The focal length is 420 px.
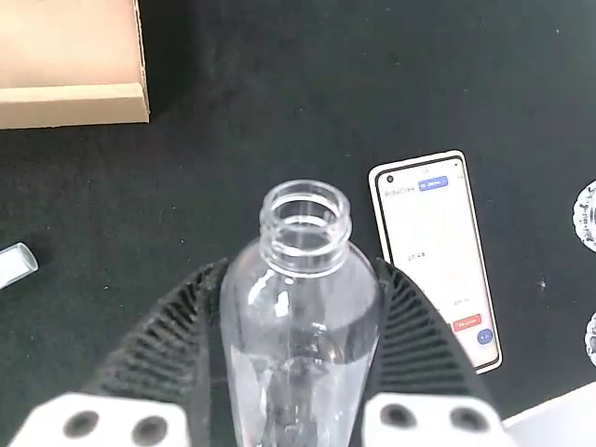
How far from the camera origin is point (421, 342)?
0.10 metres

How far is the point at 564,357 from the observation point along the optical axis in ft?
1.09

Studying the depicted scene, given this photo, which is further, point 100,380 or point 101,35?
point 101,35

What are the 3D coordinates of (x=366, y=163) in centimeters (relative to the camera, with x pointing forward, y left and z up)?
(29.6, -5.2, 3.9)

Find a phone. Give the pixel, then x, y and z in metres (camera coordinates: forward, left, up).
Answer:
[438,252], at (0.304, -0.105, -0.024)

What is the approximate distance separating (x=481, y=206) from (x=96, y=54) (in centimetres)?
27.8

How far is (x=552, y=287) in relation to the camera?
0.33 m

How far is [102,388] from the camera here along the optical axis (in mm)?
82

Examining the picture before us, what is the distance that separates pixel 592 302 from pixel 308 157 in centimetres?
25.8

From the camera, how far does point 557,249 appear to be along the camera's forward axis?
13.02 inches

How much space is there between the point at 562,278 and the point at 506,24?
0.20 metres

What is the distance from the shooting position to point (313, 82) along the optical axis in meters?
0.29

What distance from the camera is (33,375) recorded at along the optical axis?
0.24m

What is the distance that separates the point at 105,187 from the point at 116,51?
0.08 m

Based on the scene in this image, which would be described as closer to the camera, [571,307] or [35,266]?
[35,266]

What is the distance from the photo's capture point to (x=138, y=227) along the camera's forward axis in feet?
0.85

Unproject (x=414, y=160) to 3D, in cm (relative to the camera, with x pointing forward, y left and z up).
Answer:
(30.1, -8.7, 4.2)

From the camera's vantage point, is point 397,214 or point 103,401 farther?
point 397,214
